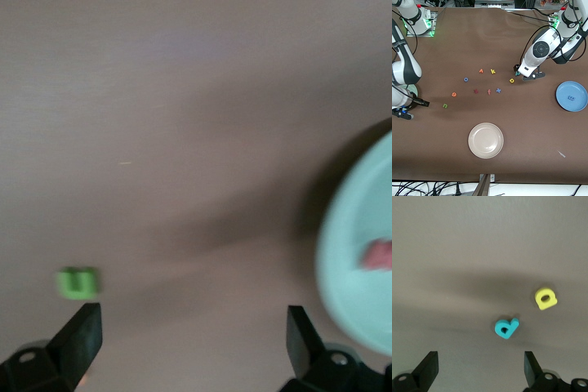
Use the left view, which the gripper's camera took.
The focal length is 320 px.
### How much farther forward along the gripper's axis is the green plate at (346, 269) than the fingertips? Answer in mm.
68

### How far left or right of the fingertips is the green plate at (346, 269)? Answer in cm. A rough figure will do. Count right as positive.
11

